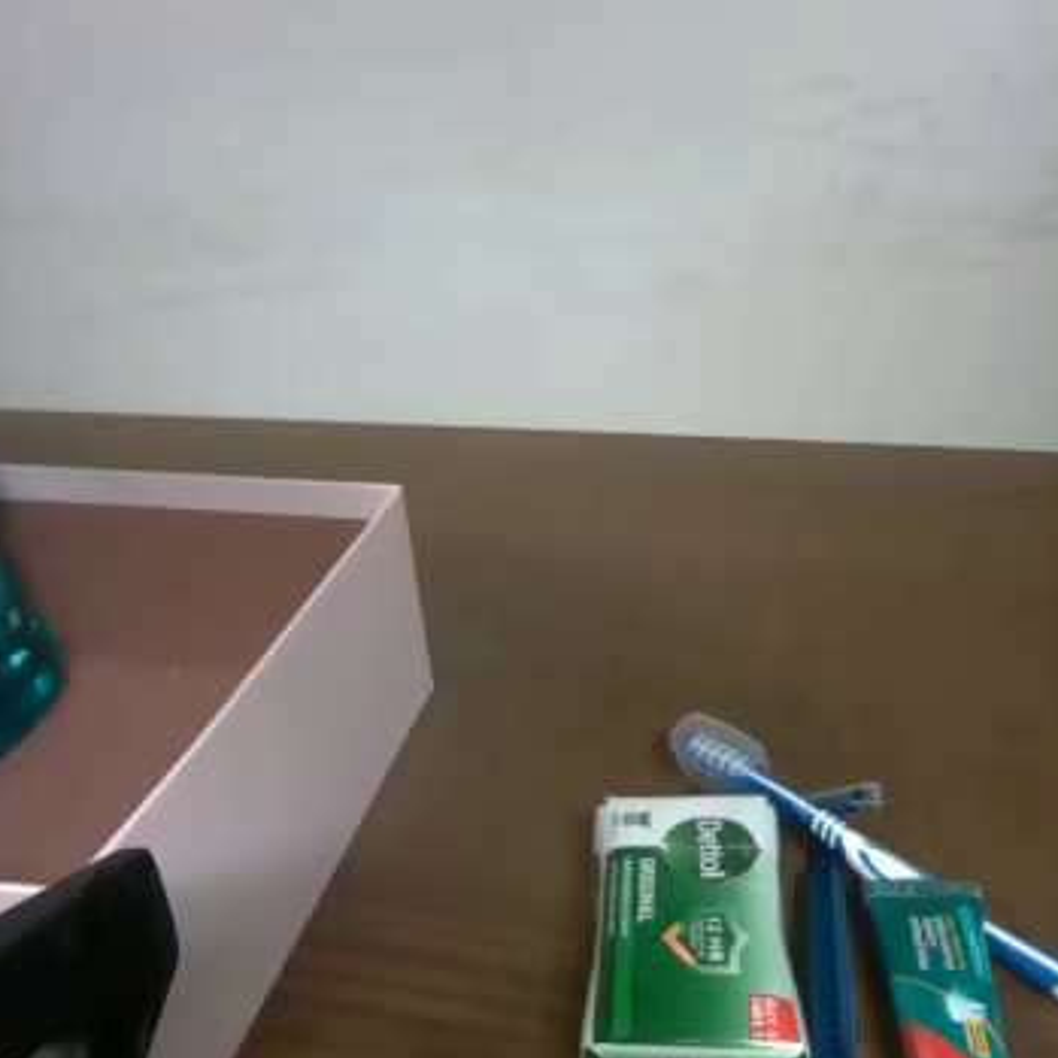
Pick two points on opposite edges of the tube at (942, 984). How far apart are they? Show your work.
Real size ≈ 2.7 cm
Edge pixels: (893, 993), (991, 976)
Apparent size = sqrt((991 - 893)^2 + (993 - 976)^2) = 99 px
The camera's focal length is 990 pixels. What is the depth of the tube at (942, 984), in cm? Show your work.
Depth = focal length * real size / apparent size = 990 * 2.7 / 99 = 27.0 cm
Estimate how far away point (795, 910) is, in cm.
29.7
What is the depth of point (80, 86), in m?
0.581
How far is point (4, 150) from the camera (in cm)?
60.6
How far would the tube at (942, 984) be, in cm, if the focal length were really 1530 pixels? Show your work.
Depth = focal length * real size / apparent size = 1530 * 2.7 / 99 = 41.7 cm
